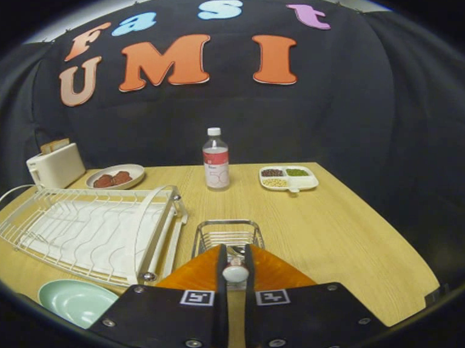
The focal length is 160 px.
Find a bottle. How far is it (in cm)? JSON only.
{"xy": [214, 147], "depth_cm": 41.0}
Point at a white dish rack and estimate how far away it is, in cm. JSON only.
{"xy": [93, 230], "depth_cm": 27.9}
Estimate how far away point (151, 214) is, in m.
0.343
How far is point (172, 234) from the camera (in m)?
0.294
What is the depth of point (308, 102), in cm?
60.5
